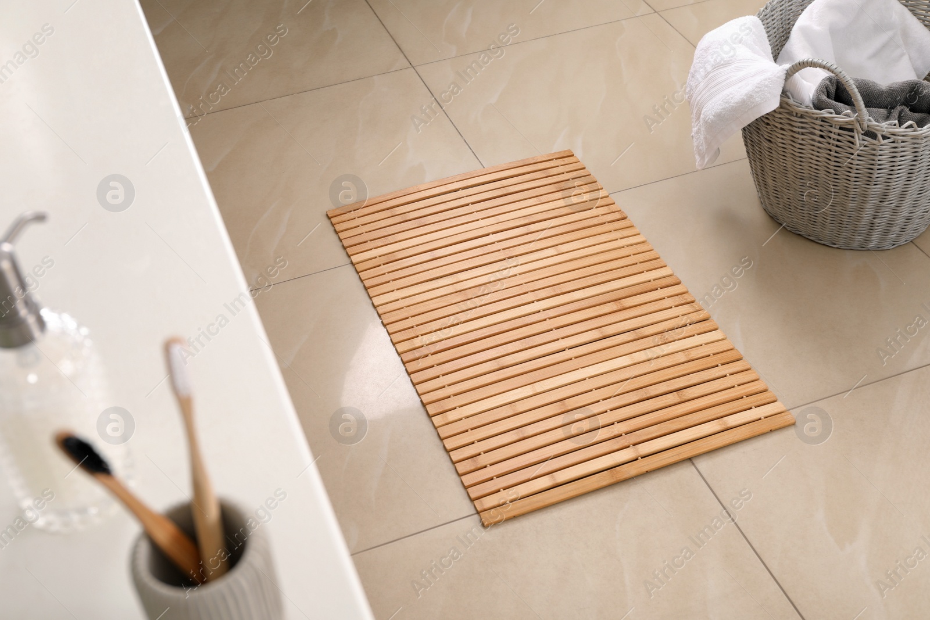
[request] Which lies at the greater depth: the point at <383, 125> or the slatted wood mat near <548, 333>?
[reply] point at <383, 125>
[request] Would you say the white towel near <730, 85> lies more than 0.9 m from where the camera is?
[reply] Yes.
